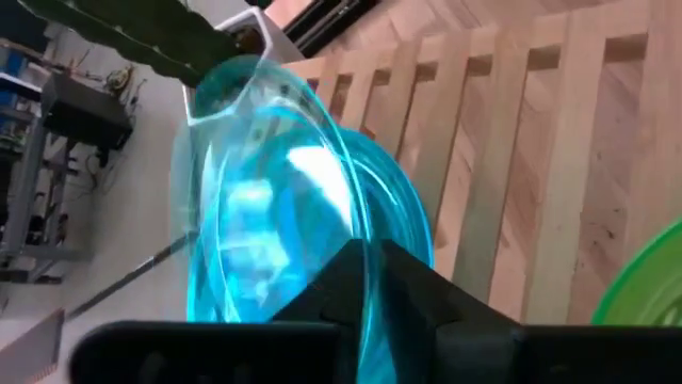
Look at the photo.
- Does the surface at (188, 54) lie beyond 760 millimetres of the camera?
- No
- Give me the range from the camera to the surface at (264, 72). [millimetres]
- It's 148 millimetres away.
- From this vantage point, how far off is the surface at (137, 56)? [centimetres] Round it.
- Looks like 30 centimetres.
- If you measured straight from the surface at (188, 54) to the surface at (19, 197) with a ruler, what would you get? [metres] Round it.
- The distance is about 3.64 metres.
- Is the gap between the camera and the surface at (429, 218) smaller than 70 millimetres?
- No
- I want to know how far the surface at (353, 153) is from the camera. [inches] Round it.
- Somewhere near 7 inches.
